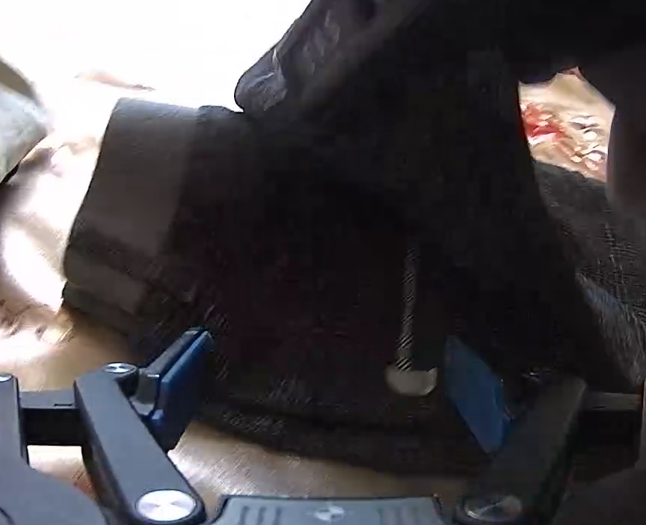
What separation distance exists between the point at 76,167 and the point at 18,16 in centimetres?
31.4

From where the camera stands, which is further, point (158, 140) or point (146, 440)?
point (158, 140)

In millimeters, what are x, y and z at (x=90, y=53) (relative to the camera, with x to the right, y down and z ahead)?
(-197, -172, 415)

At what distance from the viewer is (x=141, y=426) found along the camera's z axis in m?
0.08

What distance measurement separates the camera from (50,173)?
0.28 m

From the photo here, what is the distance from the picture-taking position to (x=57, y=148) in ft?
1.00

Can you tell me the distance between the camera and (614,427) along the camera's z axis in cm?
8.8

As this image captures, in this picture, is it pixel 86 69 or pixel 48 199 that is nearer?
pixel 48 199

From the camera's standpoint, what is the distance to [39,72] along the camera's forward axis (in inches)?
14.90

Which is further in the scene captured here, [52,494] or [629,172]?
[629,172]

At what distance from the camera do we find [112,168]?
21.6 cm

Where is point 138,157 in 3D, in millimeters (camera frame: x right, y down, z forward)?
(-75, -42, 214)

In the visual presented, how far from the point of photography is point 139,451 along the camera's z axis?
77 millimetres

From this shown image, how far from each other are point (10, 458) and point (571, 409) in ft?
0.29

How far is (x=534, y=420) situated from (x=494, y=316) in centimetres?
8.0

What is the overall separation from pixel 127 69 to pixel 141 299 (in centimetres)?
27.5

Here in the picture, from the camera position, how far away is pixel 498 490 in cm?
6.6

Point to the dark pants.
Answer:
[190,215]
